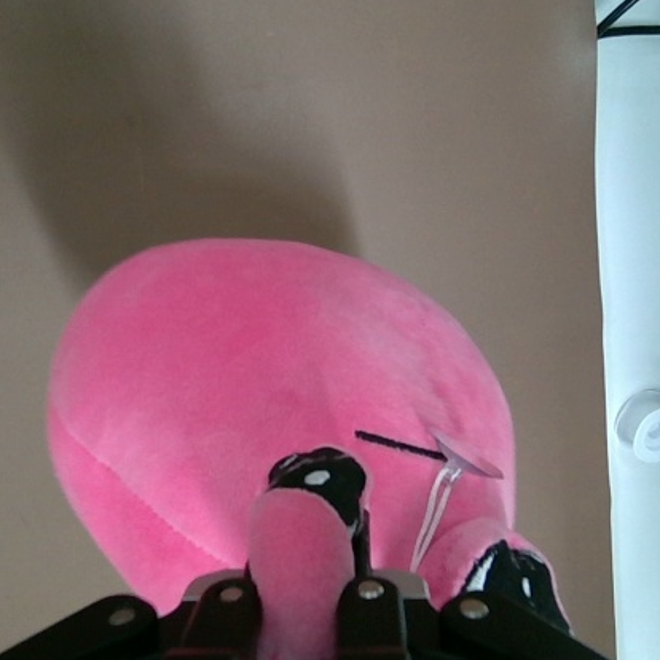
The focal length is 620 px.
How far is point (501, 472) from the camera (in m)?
0.21
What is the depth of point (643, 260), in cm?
49.5
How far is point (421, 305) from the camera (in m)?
0.27
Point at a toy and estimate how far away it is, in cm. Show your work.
Pixel: (259, 399)
Endpoints: (79, 514), (504, 399)
Apparent span = √((504 - 79)² + (514 - 399)²) = 440 px
Real span ≈ 16.2 cm
Depth = focal length × real span / apparent span = 620 × 16.2 / 440 = 22.8 cm
